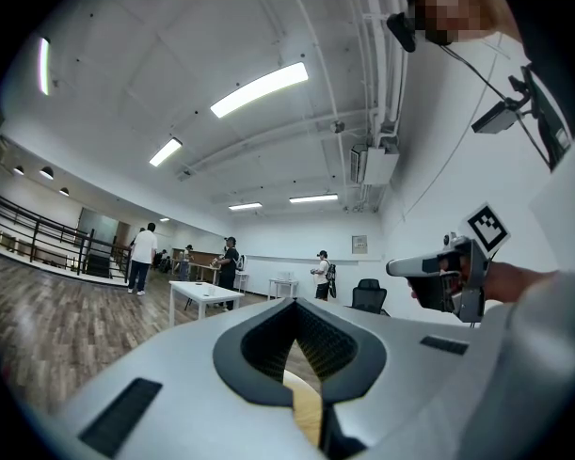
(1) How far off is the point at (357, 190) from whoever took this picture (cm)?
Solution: 363.9
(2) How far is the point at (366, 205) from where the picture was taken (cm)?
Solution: 414.2
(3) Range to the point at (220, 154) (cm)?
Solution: 301.8
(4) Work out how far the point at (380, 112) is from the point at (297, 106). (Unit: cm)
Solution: 135.7
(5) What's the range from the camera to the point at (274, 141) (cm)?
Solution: 257.3
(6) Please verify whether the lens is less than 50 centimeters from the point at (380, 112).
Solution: no
